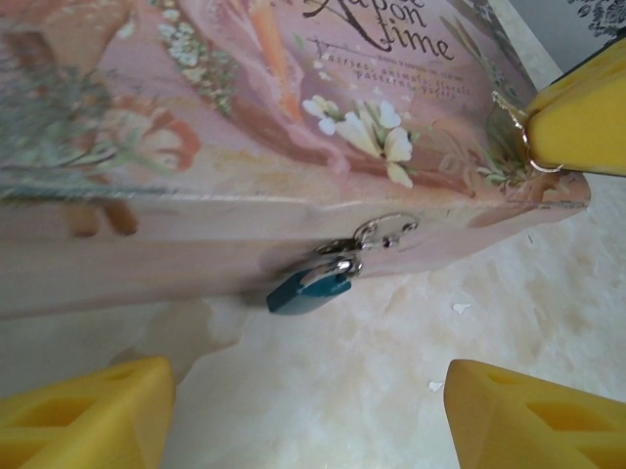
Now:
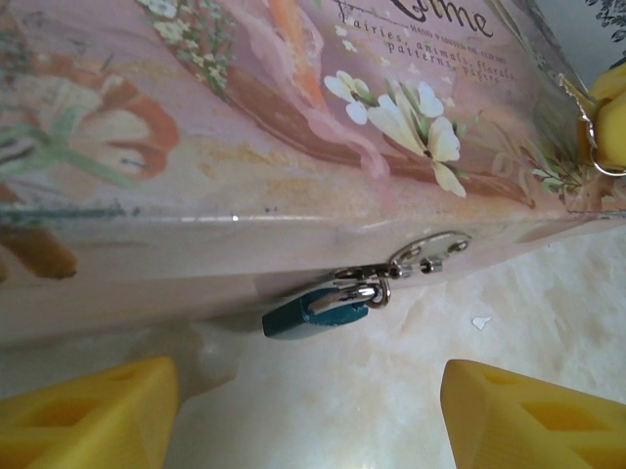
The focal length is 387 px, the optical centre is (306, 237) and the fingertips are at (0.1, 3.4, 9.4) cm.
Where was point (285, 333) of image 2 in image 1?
[283, 308]
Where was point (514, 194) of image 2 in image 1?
[456, 187]
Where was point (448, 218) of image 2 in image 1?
[396, 202]
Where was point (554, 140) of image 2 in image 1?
[503, 144]
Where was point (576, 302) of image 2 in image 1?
[557, 294]
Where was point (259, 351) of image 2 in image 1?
[261, 321]
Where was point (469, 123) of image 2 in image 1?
[422, 132]
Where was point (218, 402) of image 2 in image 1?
[224, 361]
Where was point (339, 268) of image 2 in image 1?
[317, 242]
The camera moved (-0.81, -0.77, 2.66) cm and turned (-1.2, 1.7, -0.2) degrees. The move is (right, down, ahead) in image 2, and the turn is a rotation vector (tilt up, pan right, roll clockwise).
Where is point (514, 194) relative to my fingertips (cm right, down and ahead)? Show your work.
Same point in image 1: (456, 187)
Lens distortion: small
Without the rotation = (456, 187) rotated by (1.2, -1.7, 0.2) degrees = (444, 180)
Shift in x = 444 - 514 = -70 px
Pixels from centre = 444 - 306 = 138 px
Depth = (focal length * move right - pixels from centre * move ahead) / shift = (387 * (-0.81) - 138 * 2.66) / (-70) = (-313.47 - 367.08) / (-70) = -680.55 / (-70) = 9.7 cm
Right of the camera = (x - centre x) * depth / focal length = (514 - 306) * 9.7 / 387 = 5.2 cm
Down from the camera = (y - centre y) * depth / focal length = (194 - 237) * 9.7 / 387 = -1.1 cm
From the fingertips = (right, down, depth) - fingertips = (5.2, -1.1, 9.7) - (0.1, 3.4, 9.4) = (5.1, -4.5, 0.3) cm
Would the fingertips close on that exact spot? no
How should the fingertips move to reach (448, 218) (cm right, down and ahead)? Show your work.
Same point in image 1: (396, 202)
Lens distortion: small
Without the rotation = (396, 202) rotated by (1.2, -1.7, 0.2) degrees = (384, 194)
Shift in x = 384 - 448 = -64 px
Pixels from centre = 384 - 306 = 78 px
Depth = (focal length * move right - pixels from centre * move ahead) / shift = (387 * (-0.81) - 78 * 2.66) / (-64) = (-313.47 - 207.48) / (-64) = -520.95 / (-64) = 8.1 cm
Right of the camera = (x - centre x) * depth / focal length = (448 - 306) * 8.1 / 387 = 3.0 cm
Down from the camera = (y - centre y) * depth / focal length = (218 - 237) * 8.1 / 387 = -0.4 cm
From the fingertips = (right, down, depth) - fingertips = (3.0, -0.4, 8.1) - (0.1, 3.4, 9.4) = (2.9, -3.8, -1.3) cm
Would the fingertips close on that exact spot? no
